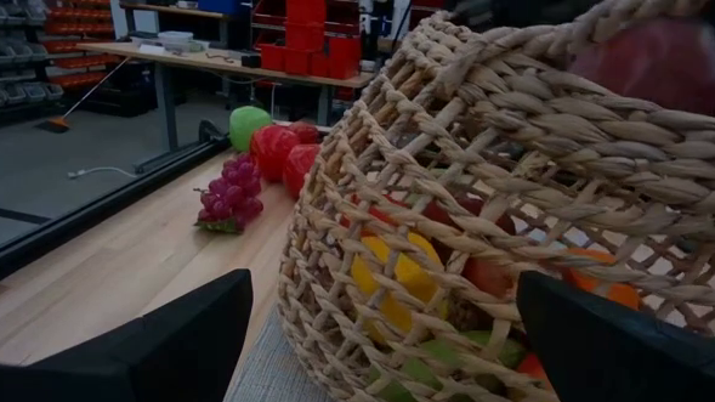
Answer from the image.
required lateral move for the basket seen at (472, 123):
right
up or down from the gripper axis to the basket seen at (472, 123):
up
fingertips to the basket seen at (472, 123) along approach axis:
6 cm
